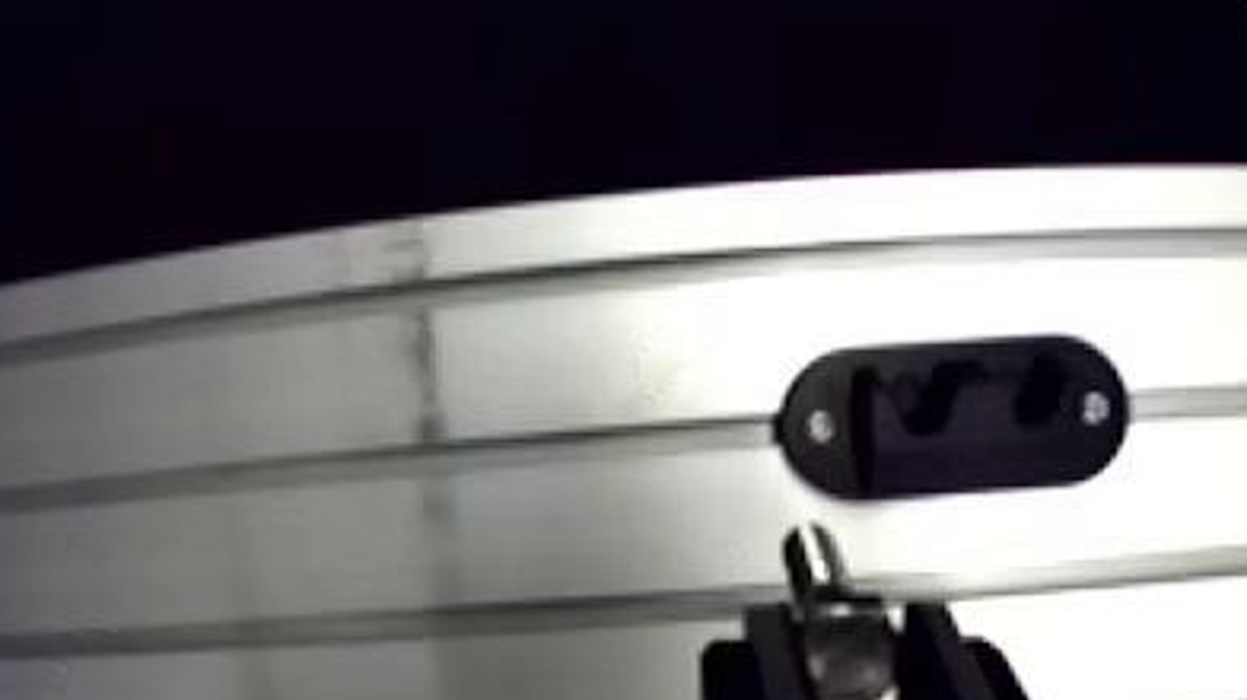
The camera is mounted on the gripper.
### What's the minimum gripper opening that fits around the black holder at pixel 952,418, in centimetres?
4.4 cm

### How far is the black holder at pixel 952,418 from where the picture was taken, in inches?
13.1 in

